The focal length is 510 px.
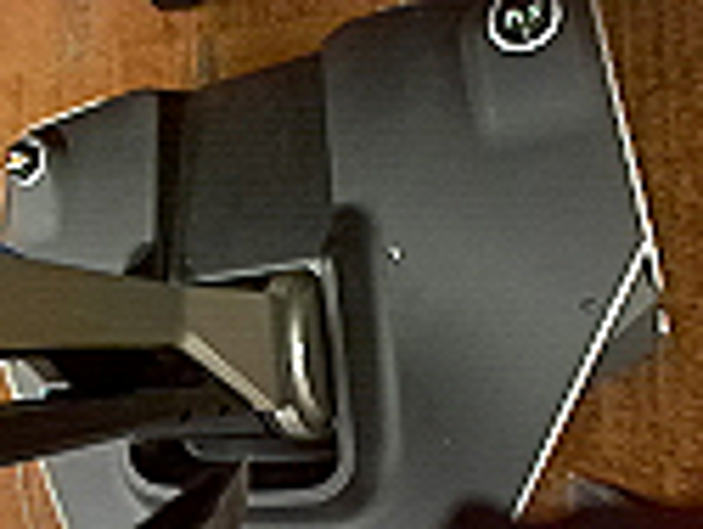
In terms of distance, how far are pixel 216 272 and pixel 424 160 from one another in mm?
224

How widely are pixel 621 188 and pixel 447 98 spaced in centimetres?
14.8

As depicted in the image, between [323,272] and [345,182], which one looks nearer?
[323,272]

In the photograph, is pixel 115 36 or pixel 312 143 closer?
pixel 312 143

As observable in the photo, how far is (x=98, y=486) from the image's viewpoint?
0.461 m

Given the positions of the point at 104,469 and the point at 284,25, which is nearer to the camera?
the point at 104,469

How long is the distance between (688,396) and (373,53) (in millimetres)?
511

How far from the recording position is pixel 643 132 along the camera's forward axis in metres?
0.618

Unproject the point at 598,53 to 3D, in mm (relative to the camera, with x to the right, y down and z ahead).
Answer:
(184, -157, 386)

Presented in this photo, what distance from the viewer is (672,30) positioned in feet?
2.025

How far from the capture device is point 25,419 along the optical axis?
0.180 metres

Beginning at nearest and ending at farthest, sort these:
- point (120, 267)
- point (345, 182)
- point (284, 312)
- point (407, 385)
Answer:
point (284, 312), point (407, 385), point (345, 182), point (120, 267)

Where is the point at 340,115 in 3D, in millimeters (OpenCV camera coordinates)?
(-10, -132, 449)

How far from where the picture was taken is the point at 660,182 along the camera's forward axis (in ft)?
1.998

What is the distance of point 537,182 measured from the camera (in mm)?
384

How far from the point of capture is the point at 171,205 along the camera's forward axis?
51.7cm

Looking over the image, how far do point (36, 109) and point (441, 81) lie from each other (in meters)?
0.861

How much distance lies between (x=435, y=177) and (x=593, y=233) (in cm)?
12.1

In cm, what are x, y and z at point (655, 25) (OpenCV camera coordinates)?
(36.3, -28.7, 62.3)

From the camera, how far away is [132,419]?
0.224 metres

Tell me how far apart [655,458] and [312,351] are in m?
0.474

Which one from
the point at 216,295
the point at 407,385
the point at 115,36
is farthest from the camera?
the point at 115,36

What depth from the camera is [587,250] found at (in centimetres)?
36.3
